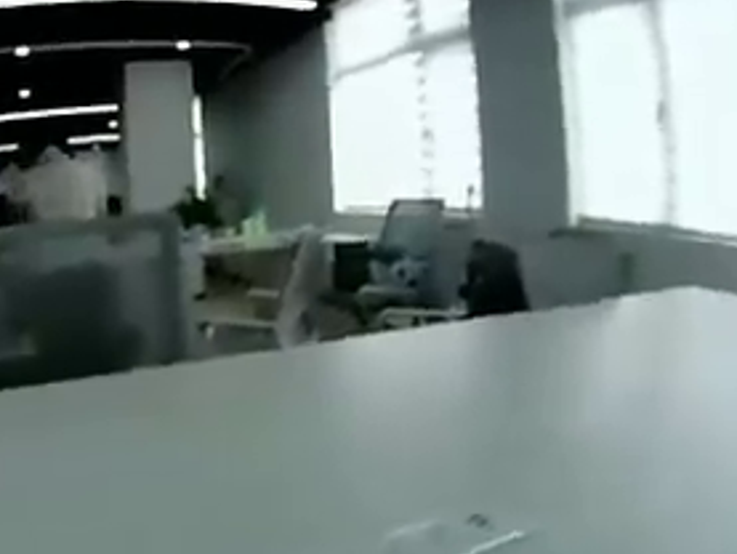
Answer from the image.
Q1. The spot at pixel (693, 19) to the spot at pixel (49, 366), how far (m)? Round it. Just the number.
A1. 2.60

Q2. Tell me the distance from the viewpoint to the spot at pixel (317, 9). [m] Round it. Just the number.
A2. 4.44

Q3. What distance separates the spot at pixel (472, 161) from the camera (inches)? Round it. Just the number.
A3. 129

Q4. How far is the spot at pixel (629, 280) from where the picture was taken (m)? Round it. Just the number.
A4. 2.36

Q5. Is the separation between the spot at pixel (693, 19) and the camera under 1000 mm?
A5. no

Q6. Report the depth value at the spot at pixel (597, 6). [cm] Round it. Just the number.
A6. 239

